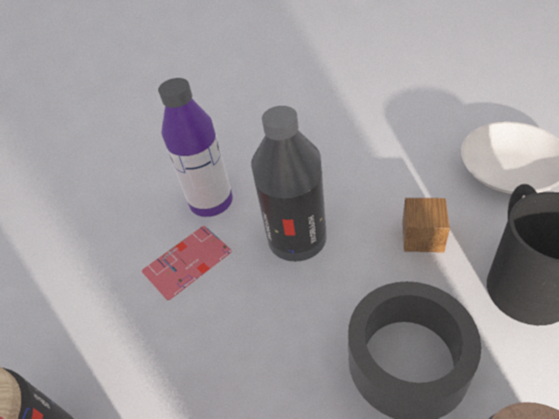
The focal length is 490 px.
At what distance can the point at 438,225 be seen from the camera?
0.473 m

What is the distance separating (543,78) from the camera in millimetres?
664

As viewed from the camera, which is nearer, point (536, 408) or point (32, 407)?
point (536, 408)

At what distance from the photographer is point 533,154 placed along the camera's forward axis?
0.568 metres

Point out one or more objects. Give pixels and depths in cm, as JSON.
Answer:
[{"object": "card", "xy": [186, 262], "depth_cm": 52.9}, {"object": "cube", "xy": [425, 224], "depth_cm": 47.6}, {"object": "bottle", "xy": [289, 187], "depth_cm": 42.9}, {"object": "bowl", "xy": [512, 156], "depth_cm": 57.1}]

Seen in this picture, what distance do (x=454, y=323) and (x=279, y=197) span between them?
0.596 ft

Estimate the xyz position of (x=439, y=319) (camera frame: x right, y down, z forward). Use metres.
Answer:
(0.138, 0.094, 0.423)

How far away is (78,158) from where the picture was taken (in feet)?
2.190

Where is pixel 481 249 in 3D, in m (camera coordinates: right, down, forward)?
(0.205, 0.040, 0.497)

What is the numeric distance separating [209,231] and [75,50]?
1.705ft

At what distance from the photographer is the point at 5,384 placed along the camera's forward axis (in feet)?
1.106

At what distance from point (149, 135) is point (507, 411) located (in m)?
0.551

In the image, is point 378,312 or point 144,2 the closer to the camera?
point 378,312

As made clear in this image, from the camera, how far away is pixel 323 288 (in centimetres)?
48.9

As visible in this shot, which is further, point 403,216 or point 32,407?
point 403,216

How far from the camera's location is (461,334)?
39.1 cm

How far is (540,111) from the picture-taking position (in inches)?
24.49

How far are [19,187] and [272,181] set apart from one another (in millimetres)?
395
